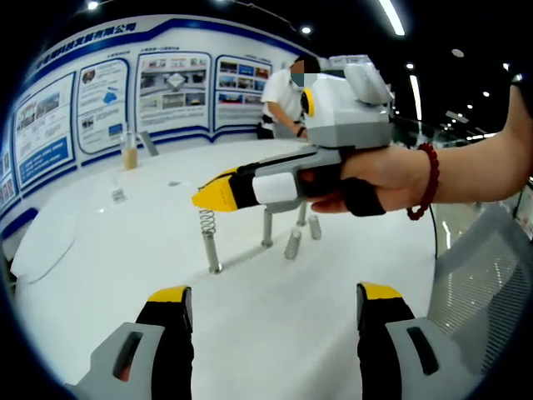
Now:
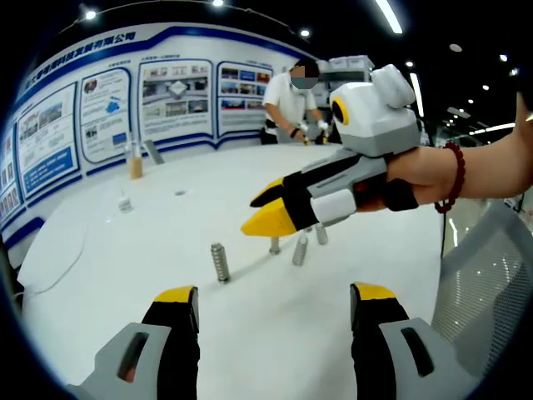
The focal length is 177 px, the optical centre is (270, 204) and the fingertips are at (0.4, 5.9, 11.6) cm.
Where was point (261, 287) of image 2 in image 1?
[252, 279]
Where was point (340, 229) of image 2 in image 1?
[333, 225]
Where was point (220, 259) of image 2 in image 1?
[210, 249]
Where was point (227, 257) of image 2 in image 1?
[216, 248]
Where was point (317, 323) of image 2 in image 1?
[311, 318]
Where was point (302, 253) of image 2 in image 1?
[294, 247]
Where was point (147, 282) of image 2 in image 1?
[139, 274]
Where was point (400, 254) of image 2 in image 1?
[395, 254]
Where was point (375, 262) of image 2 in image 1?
[369, 260]
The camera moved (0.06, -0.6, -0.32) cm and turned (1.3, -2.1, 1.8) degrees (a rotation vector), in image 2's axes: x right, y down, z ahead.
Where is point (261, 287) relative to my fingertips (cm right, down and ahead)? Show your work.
Match in image 1: (252, 279)
Lens distortion: small
Without the rotation = (252, 279) rotated by (-1.3, 2.1, -1.8) degrees = (261, 284)
Parallax in y = 284 - 287 = -3 px, too small to triangulate
Estimated depth ≈ 19.6 cm
Right of the camera ≈ -1.2 cm
Down from the camera ≈ 10.0 cm
Offset = (right, down, depth) - fingertips = (-1.2, 10.0, 19.6) - (0.4, 5.9, 11.6) = (-1.6, 4.1, 8.0) cm
If I closed now, would that point be between the fingertips? no
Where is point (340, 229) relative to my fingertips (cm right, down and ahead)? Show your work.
Match in image 1: (333, 225)
Lens distortion: small
Without the rotation = (333, 225) rotated by (-1.3, 2.1, -1.8) degrees = (341, 227)
Parallax in y = 227 - 229 = -2 px, too small to triangulate
Estimated depth ≈ 30.7 cm
Right of the camera ≈ 12.8 cm
Down from the camera ≈ 4.7 cm
Offset = (right, down, depth) - fingertips = (12.8, 4.7, 30.7) - (0.4, 5.9, 11.6) = (12.4, -1.2, 19.1) cm
If I closed now, would that point be between the fingertips? no
